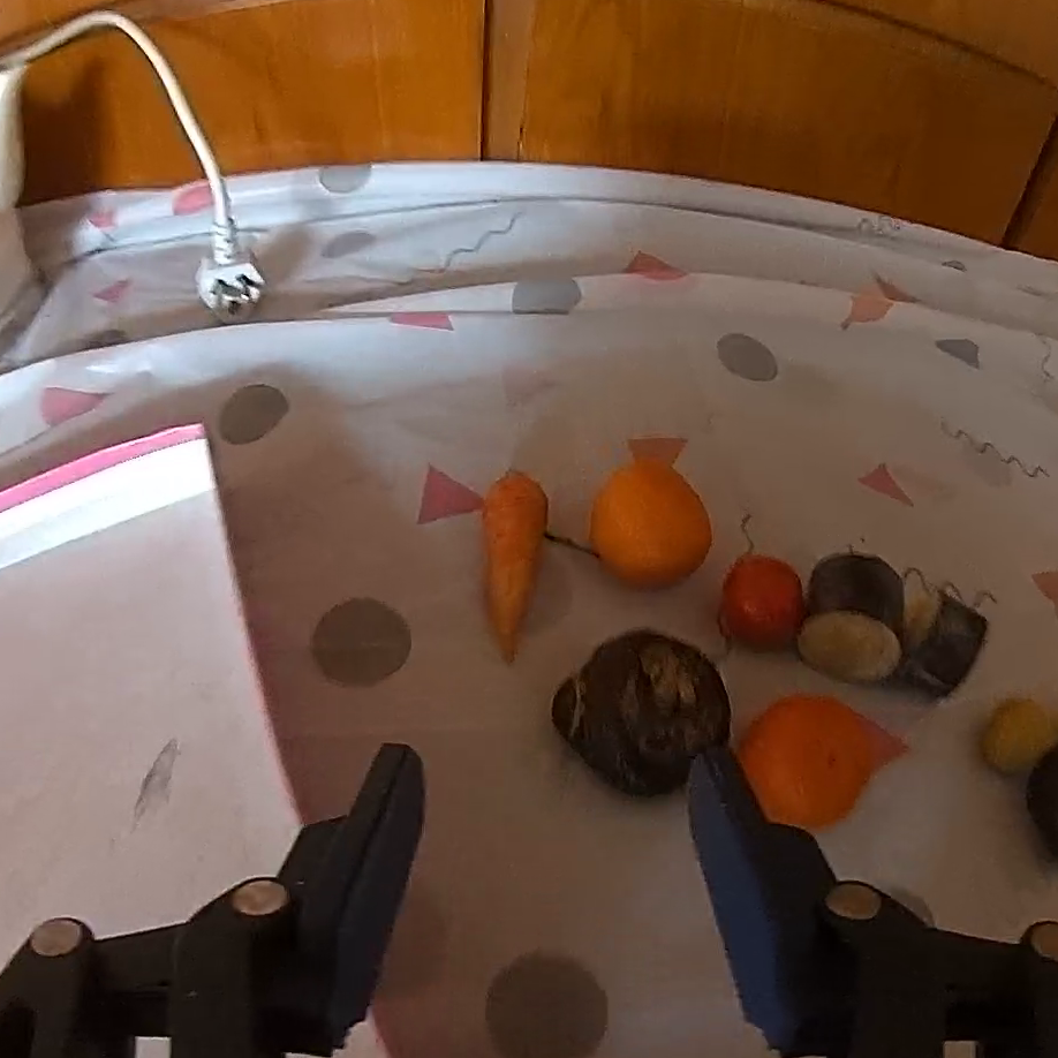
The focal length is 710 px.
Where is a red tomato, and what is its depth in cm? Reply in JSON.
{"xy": [761, 602], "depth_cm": 21.4}
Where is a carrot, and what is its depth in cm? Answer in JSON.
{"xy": [516, 504], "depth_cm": 23.3}
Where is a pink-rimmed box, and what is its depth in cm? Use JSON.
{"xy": [37, 727], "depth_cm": 17.8}
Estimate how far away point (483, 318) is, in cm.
29.0
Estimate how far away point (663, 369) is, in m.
0.302
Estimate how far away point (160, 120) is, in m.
0.313
